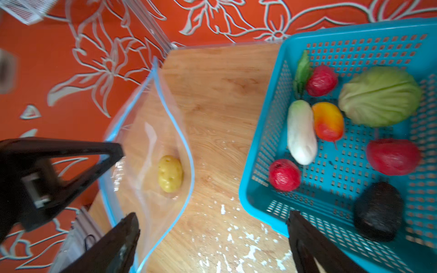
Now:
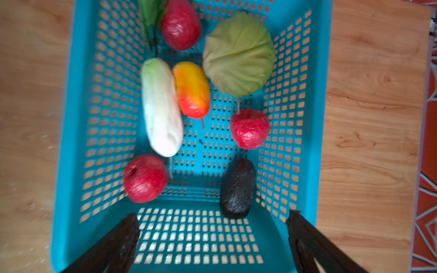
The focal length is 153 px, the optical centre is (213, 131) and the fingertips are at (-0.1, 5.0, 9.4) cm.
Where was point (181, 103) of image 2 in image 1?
[317, 128]
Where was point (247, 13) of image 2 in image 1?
[384, 66]
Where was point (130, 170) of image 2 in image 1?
[276, 164]
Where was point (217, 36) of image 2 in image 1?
[355, 81]
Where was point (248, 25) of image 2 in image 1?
[387, 72]
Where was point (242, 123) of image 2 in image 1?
[383, 146]
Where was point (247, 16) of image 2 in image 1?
[385, 67]
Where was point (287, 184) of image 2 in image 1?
out of view
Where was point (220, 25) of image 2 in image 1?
[358, 75]
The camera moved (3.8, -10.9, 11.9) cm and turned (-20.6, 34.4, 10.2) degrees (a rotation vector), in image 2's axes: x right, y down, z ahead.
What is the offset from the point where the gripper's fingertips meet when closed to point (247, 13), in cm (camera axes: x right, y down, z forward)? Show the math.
Match in image 1: (384, 66)
Lens distortion: small
With the camera's turn undone = (384, 66) rotated by (20.6, -34.4, -10.2) degrees = (252, 6)
Parallax in y = 6 - 13 = -7 px, too small to triangulate
Depth by eye ≈ 23.4 cm
Right of the camera ≈ 5.2 cm
Down from the camera ≈ -17.0 cm
From the fingertips = (right, down, depth) - fingertips = (5.2, -17.0, 23.4) - (-0.1, 5.0, 9.4) = (5.3, -22.0, 14.0) cm
Would the fingertips close on that exact spot? no
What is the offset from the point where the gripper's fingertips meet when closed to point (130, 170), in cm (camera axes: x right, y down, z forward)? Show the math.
Match in image 1: (276, 164)
Lens distortion: small
With the camera's turn undone = (276, 164) rotated by (20.6, -34.4, -10.2) degrees = (179, 104)
Parallax in y = 104 - 170 = -66 px
Pixels from centre = 104 - 131 = -27 px
Depth = (focal length * move down - pixels from centre * move ahead) / parallax = (153 * (-10.9) - (-27) * 11.9) / (-66) = (-1667.7 - (-321.3)) / (-66) = -1346.4 / (-66) = 20.4 cm
Right of the camera ≈ -11.0 cm
Down from the camera ≈ 4.8 cm
From the fingertips = (right, down, depth) - fingertips = (-11.0, 4.8, 20.4) - (-0.1, 5.0, 9.4) = (-10.9, -0.2, 11.0) cm
Would the fingertips close on that exact spot? no
